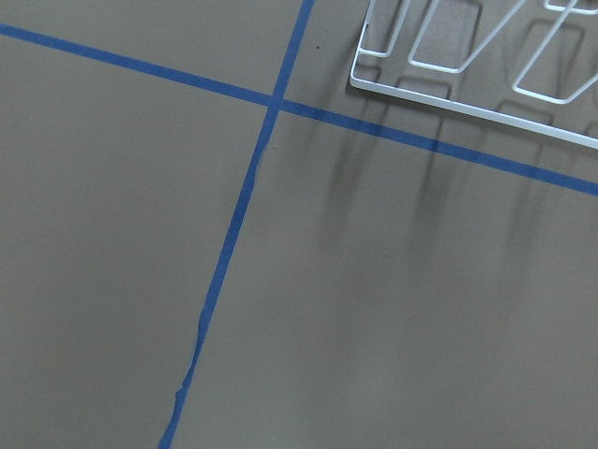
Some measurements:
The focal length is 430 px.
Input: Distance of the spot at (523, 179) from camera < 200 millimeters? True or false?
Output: False
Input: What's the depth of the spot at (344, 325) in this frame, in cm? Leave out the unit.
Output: 35.0
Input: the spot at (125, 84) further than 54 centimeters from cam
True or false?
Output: False
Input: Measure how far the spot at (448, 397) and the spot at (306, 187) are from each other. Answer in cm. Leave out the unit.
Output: 20.2
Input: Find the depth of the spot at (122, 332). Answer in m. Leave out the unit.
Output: 0.363
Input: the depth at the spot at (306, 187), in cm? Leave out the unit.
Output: 36.3
